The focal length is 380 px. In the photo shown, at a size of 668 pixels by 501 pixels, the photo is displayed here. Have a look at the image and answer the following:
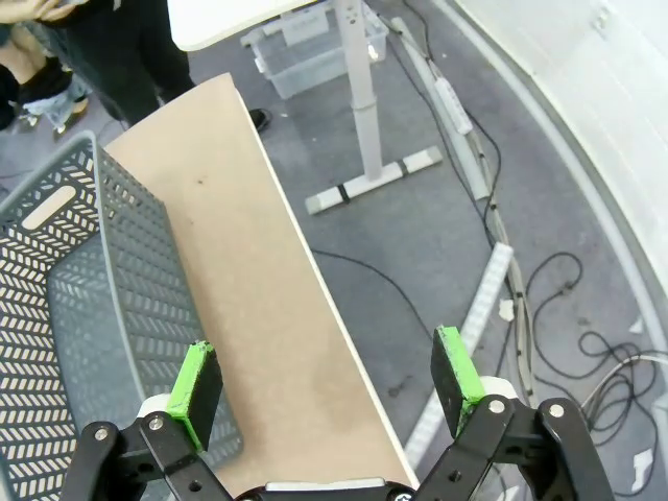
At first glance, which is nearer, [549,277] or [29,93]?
[549,277]

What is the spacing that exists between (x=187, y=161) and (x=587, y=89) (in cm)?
125.4

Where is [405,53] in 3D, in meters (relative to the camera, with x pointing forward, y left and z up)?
(1.464, -0.311, 0.898)

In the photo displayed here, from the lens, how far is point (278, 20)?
150.0 centimetres

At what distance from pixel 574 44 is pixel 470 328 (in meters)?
1.002

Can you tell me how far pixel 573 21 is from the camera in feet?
2.805

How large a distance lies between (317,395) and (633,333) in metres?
1.276

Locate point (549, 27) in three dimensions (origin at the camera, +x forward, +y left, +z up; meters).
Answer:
(0.987, -0.746, 0.808)

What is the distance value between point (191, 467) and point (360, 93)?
0.890 metres

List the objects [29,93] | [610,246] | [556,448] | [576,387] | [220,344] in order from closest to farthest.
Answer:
[556,448], [220,344], [576,387], [610,246], [29,93]

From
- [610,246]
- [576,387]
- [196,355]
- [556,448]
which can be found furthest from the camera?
[610,246]

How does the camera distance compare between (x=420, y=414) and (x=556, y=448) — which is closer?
(x=556, y=448)

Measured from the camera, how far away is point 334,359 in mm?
304

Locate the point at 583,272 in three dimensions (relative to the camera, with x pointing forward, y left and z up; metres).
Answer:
(1.105, -0.852, -0.039)

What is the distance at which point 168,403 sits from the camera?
0.099 m

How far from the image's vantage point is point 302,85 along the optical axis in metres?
1.448

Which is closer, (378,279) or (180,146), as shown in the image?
(180,146)

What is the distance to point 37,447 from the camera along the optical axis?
10.18 inches

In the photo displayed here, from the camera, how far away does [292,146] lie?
142.5 centimetres

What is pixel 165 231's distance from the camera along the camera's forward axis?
344 millimetres

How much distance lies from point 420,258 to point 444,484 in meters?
1.188

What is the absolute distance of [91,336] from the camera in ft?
1.153

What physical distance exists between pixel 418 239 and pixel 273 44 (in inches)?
44.57
